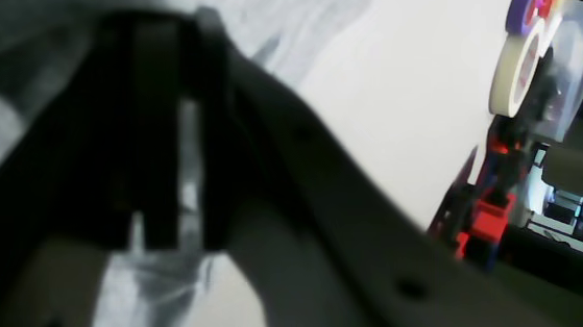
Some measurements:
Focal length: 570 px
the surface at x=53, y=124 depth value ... 78mm
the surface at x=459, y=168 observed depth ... 673mm
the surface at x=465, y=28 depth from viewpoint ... 477mm
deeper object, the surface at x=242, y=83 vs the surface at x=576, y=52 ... the surface at x=576, y=52
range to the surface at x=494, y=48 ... 622mm
